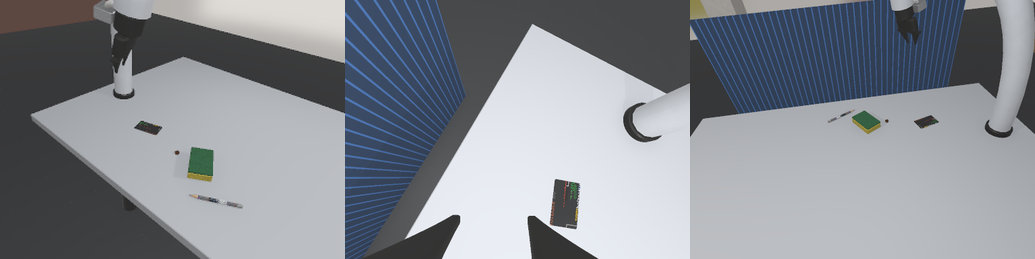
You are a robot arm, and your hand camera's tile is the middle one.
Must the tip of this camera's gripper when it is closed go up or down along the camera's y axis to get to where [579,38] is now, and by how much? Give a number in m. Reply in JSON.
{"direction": "up", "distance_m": 0.755}

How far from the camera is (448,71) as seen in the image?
0.847 metres

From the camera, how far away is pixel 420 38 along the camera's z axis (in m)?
0.577

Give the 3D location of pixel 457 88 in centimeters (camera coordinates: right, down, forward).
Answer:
(-33.2, -22.7, 103.8)

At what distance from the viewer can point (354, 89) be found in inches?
17.76

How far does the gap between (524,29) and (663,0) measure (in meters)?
1.372

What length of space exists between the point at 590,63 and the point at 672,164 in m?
0.298

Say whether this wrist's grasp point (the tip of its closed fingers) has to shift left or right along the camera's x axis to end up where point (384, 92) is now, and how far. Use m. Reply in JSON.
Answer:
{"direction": "left", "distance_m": 0.376}

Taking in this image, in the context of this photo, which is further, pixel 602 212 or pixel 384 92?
pixel 384 92

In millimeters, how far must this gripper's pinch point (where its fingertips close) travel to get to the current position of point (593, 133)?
367

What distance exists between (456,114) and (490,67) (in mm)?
403

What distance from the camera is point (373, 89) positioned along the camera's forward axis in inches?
19.82

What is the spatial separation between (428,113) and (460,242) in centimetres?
67.1

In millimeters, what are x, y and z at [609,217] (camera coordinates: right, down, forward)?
(186, 176, 374)

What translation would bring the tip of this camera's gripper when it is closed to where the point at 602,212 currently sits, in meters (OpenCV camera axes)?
(0.182, 0.119, 0.275)

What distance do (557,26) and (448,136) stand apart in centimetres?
116.3

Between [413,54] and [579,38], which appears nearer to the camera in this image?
[413,54]

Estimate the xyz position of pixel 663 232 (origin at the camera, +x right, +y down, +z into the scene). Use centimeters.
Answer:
(29.9, 21.1, 38.1)

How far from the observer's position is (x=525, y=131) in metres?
0.394

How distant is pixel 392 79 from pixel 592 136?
574mm

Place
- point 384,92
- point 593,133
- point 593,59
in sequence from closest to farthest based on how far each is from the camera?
point 593,133, point 593,59, point 384,92

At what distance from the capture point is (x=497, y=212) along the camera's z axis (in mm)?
348

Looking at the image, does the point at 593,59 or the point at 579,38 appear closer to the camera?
the point at 593,59

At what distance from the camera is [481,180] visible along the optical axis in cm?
35.8

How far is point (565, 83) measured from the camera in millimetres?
436

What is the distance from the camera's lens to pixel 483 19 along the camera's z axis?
138.1 centimetres

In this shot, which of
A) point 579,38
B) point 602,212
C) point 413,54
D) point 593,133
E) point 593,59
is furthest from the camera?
point 579,38
